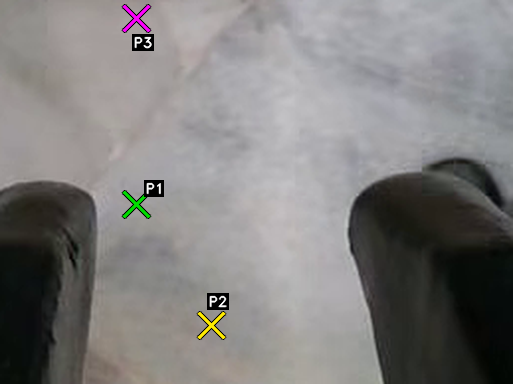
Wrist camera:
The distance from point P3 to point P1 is 149 millimetres.
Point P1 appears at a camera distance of 646 millimetres.
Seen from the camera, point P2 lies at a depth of 645 millimetres.
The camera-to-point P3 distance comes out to 634 millimetres.
